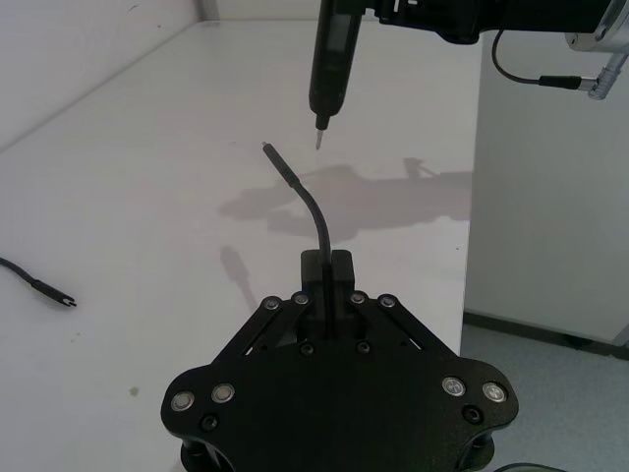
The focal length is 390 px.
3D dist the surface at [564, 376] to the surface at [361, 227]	108.1cm
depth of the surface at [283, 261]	30.1cm
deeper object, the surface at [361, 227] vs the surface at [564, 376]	the surface at [564, 376]
